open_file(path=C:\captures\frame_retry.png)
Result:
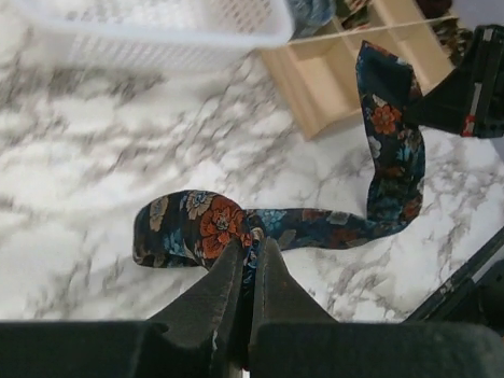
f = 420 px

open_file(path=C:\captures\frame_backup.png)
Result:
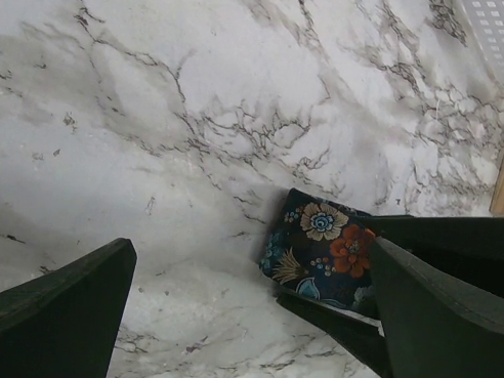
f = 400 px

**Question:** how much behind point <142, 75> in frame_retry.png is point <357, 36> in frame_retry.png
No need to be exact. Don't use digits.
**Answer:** Fourteen centimetres.

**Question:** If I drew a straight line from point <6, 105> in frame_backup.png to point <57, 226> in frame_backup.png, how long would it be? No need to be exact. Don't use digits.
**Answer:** Five centimetres.

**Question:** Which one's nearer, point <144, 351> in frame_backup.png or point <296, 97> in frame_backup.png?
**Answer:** Point <144, 351> in frame_backup.png.

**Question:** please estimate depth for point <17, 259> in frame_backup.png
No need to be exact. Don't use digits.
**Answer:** Seventeen centimetres.

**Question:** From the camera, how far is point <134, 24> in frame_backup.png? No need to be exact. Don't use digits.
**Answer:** Nineteen centimetres.

